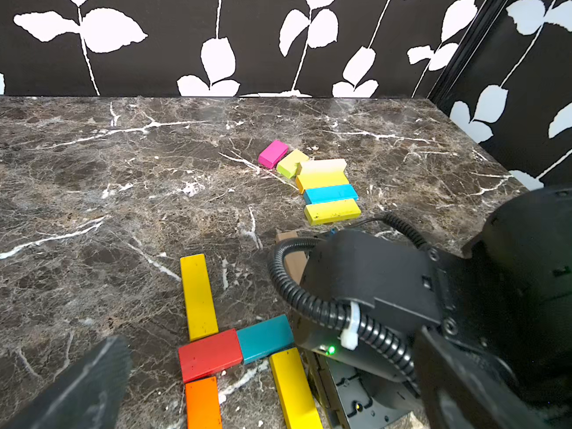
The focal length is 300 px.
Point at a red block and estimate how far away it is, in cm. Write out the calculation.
Position in the image: (214, 353)
Endpoints: (180, 365), (239, 346)
Apparent size = √((239 - 180)² + (365 - 346)²) = 62 px
Physical size ≈ 5.9 cm
Depth = focal length × physical size / apparent size = 300 × 5.9 / 62 = 28.5 cm
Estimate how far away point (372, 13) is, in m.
0.670
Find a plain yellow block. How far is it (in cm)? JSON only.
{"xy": [339, 210], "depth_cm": 46.7}
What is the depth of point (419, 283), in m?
0.148
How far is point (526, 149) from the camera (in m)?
0.698
